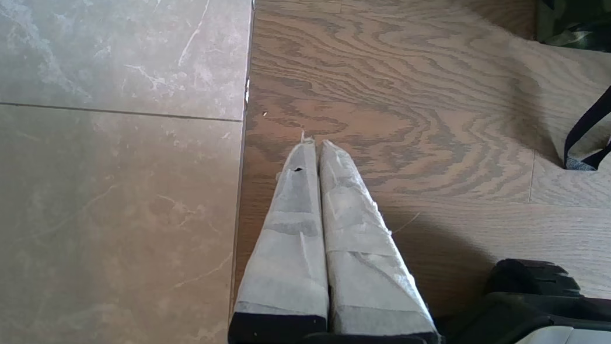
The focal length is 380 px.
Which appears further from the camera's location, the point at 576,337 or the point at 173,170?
the point at 173,170

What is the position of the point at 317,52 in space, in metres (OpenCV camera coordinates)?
(0.017, -0.178, 0.566)

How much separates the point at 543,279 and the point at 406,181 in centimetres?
21.1

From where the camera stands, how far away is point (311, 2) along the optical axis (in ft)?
1.843

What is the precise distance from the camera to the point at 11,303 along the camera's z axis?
0.563 m

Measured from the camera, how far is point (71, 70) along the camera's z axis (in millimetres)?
545

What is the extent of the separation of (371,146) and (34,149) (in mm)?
516

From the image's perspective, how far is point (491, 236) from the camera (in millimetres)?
594

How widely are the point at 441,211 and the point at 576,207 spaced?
0.207m

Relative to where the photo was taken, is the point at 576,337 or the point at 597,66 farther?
the point at 597,66

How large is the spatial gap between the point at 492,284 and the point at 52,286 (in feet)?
2.211

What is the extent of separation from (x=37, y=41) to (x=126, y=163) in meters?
0.230

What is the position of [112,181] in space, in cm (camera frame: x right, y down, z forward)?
(-29.4, 1.5, 55.4)

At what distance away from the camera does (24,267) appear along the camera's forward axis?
55.9 centimetres

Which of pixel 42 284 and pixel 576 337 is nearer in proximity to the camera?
pixel 576 337

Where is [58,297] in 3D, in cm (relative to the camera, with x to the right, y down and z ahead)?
(-38.7, 19.7, 56.1)

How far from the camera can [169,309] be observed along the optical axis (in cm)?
56.5

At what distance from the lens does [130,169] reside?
554mm

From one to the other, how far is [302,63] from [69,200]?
41.4 centimetres

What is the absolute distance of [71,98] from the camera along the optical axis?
1.793 feet

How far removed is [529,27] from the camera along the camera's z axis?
0.579 m
